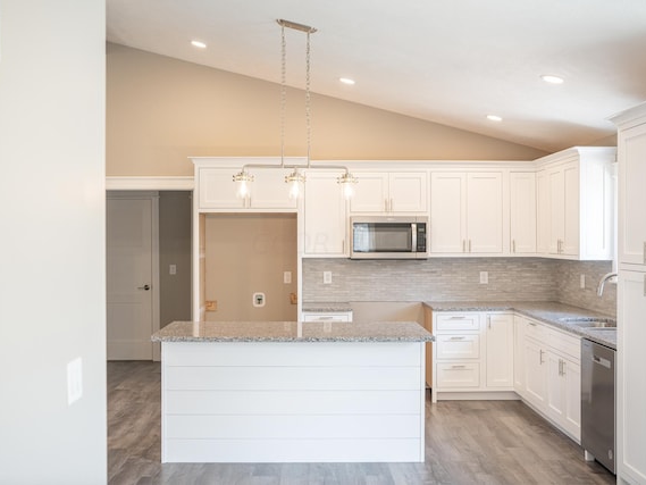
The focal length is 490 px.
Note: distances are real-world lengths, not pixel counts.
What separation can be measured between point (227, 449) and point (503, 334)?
2.81 m

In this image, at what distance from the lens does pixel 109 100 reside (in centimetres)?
528

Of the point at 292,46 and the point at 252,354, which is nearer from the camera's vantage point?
the point at 252,354

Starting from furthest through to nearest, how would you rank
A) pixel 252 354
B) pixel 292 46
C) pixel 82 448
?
1. pixel 292 46
2. pixel 252 354
3. pixel 82 448

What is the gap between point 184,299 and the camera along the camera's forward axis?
631 centimetres

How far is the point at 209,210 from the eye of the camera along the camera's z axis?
4.90 m

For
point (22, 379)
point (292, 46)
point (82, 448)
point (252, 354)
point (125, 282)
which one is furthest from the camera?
point (125, 282)

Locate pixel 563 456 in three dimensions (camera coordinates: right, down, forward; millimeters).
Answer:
(1729, 1534, 3531)

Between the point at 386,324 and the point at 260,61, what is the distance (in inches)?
108

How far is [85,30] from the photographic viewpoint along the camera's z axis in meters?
1.51

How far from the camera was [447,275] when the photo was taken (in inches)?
210

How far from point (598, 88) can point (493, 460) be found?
8.74 feet

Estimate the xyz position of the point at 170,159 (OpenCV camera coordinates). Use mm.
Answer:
(-1641, -894, 5302)

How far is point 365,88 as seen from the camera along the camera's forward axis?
4.64 meters

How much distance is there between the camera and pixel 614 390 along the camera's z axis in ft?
10.1

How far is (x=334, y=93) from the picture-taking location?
5156 millimetres

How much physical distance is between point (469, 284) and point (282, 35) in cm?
319

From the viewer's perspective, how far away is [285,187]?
16.2 feet

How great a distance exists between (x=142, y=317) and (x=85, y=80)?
527cm

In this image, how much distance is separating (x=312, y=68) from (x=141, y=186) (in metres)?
2.24

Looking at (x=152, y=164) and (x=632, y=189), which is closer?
(x=632, y=189)

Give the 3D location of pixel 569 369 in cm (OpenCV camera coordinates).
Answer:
(185, 96, 370)

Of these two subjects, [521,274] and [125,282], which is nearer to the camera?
[521,274]
